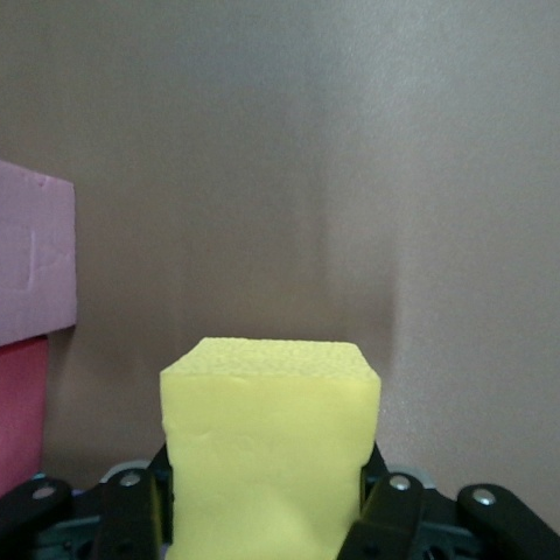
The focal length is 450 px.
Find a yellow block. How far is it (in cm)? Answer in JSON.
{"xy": [270, 420], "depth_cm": 12.2}
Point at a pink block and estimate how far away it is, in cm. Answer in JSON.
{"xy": [0, 218], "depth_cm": 14.3}
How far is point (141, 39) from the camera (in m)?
0.183
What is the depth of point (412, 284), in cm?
18.6
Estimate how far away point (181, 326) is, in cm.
19.0
